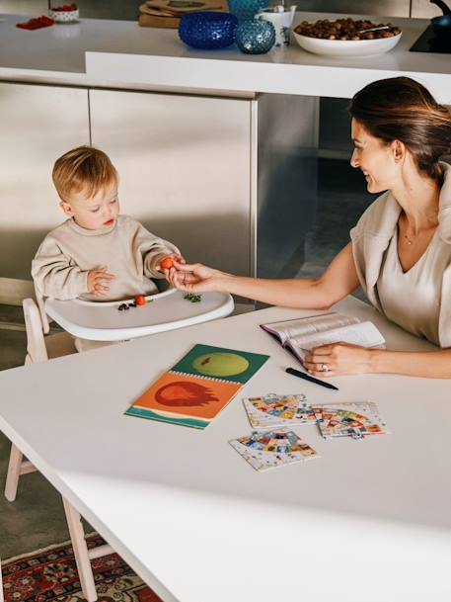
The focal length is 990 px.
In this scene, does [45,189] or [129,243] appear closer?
[129,243]

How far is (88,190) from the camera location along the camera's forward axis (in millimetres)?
2586

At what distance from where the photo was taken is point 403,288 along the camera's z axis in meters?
2.26

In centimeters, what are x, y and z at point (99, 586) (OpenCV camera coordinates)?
(-32, 72, 250)

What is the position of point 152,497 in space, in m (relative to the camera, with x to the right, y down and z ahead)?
(-0.12, 0.32, 1.62)

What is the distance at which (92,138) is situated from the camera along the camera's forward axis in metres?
3.66

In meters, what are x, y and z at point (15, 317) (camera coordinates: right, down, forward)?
(-0.85, 0.07, 4.04)

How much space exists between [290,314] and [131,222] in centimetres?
65

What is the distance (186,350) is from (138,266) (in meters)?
0.66

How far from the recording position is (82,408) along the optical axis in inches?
74.5

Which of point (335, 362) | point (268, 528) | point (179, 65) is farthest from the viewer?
point (179, 65)

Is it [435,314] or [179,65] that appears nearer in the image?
[435,314]

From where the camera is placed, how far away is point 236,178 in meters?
3.52

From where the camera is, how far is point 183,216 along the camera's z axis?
11.9 feet

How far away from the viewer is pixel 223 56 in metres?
3.35

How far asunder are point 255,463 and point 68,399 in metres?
0.43

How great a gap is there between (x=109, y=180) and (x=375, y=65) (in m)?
1.10

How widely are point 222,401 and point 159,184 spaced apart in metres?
1.85

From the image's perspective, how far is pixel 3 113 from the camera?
147 inches

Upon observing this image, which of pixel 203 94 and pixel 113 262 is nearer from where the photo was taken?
pixel 113 262

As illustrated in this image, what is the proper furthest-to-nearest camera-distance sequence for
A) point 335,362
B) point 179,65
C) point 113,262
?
point 179,65 → point 113,262 → point 335,362

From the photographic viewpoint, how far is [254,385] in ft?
6.49

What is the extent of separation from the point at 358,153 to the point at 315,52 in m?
1.23
